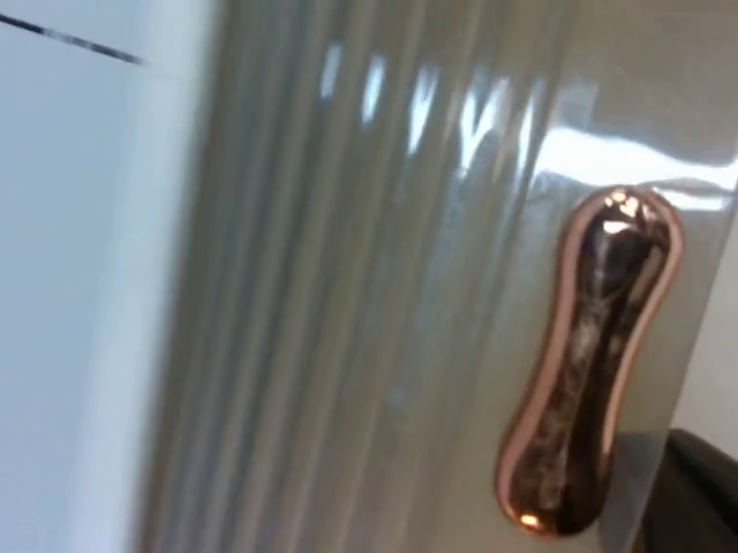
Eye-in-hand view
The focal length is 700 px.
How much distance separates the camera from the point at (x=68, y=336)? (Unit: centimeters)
32.5cm, roughly.

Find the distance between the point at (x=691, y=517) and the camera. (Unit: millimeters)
Roughly 89mm from the viewpoint.

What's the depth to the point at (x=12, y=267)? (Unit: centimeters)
Approximately 30.1cm.

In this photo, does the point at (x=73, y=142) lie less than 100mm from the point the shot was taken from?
no

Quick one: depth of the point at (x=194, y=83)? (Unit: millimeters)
Somewhere near 323mm.

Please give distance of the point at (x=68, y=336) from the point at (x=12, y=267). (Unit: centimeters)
My estimate is 4.1cm.

